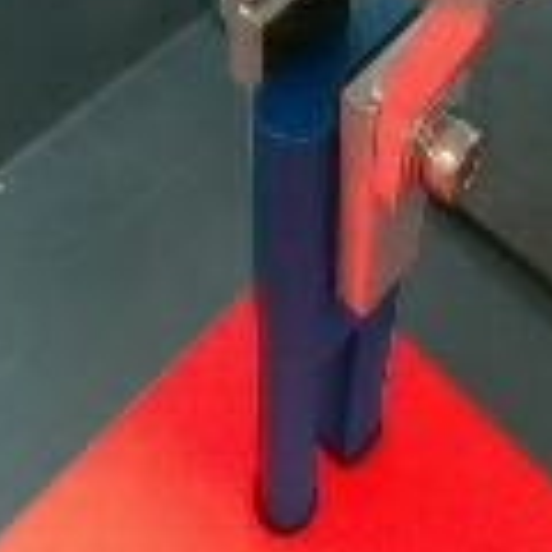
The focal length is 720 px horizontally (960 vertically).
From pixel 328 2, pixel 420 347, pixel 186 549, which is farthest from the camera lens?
pixel 420 347

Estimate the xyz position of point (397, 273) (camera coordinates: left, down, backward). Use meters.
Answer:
(-0.024, 0.000, -0.143)

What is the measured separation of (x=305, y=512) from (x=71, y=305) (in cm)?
14.2

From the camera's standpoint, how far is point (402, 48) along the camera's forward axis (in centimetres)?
12.5

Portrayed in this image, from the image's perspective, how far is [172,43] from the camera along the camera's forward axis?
1.234 feet

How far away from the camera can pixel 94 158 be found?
33.1 cm

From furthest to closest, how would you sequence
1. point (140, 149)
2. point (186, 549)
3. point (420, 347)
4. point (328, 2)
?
point (140, 149), point (420, 347), point (186, 549), point (328, 2)

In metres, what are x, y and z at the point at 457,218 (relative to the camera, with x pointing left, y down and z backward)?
(-0.080, -0.019, -0.319)

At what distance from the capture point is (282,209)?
0.418 feet

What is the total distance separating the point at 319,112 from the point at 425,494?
0.340 feet

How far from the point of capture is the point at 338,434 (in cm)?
19.3

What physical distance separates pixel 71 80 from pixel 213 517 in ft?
0.674

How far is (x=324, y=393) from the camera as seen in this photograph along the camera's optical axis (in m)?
0.189

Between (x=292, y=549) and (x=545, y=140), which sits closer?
(x=292, y=549)

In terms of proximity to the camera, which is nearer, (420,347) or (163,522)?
(163,522)

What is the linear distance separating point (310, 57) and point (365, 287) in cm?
3.3

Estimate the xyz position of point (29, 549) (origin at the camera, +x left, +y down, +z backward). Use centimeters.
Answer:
(6.4, 5.3, -18.3)

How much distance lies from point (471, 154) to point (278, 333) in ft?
0.166

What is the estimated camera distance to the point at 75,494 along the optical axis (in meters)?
0.192

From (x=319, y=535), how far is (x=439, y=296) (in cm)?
13.0

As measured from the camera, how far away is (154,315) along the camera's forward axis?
28.7cm

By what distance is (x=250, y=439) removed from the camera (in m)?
0.202

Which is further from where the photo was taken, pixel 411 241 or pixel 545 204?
pixel 545 204
